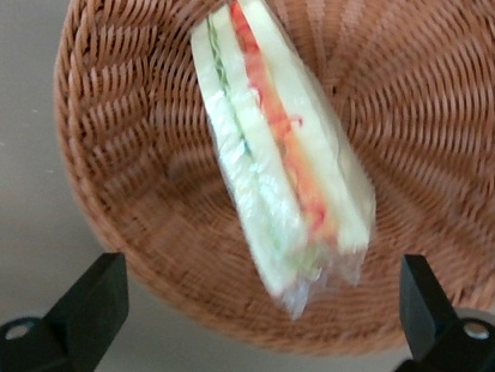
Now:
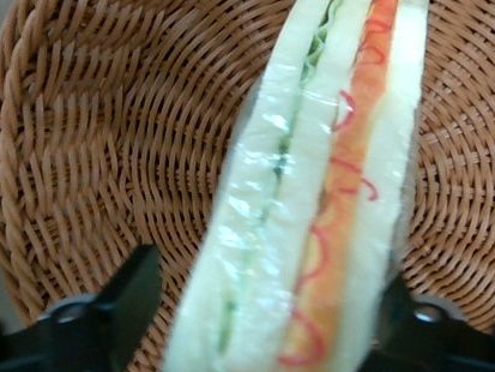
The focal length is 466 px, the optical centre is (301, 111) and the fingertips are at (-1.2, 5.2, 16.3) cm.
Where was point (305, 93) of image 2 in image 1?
[230, 102]
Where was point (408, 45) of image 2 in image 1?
[262, 28]
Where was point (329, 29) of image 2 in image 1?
[220, 56]
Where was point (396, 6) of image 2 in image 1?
[241, 10]
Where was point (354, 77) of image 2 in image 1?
[247, 71]
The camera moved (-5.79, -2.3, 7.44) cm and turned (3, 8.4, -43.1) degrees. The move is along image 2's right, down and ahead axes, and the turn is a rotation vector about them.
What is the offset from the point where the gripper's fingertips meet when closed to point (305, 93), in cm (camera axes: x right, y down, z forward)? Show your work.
Match in image 1: (230, 102)
Lens distortion: small
With the camera's turn undone = (230, 102) rotated by (-3, -8.4, 43.1) degrees = (182, 52)
Disparity in x = 182 - 305 = -123 px
Pixels from centre = 182 - 301 = -119 px
Depth = (focal length · move right - pixels from centre · move ahead) / disparity = (466 · (-5.79) - (-119) · 7.44) / (-123) = (-2698.14 - (-885.36)) / (-123) = -1812.78 / (-123) = 14.7 cm
Right of the camera = (x - centre x) · depth / focal length = (305 - 301) · 14.7 / 466 = 0.1 cm
Down from the camera = (y - centre y) · depth / focal length = (93 - 111) · 14.7 / 466 = -0.6 cm
Offset = (right, down, depth) - fingertips = (0.1, -0.6, 14.7) - (-1.2, 5.2, 16.3) = (1.3, -5.8, -1.6) cm
Between the fingers? no
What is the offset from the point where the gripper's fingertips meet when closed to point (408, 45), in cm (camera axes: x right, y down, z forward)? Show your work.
Match in image 1: (262, 28)
Lens distortion: small
With the camera's turn undone = (262, 28) rotated by (-3, -8.4, 43.1) degrees = (258, 21)
Disparity in x = 258 - 408 = -150 px
Pixels from centre = 258 - 301 = -43 px
Depth = (focal length · move right - pixels from centre · move ahead) / disparity = (466 · (-5.79) - (-43) · 7.44) / (-150) = (-2698.14 - (-319.92)) / (-150) = -2378.22 / (-150) = 15.9 cm
Right of the camera = (x - centre x) · depth / focal length = (408 - 301) · 15.9 / 466 = 3.7 cm
Down from the camera = (y - centre y) · depth / focal length = (45 - 111) · 15.9 / 466 = -2.3 cm
Offset = (right, down, depth) - fingertips = (3.7, -2.3, 15.9) - (-1.2, 5.2, 16.3) = (4.9, -7.5, -0.4) cm
Between the fingers? no
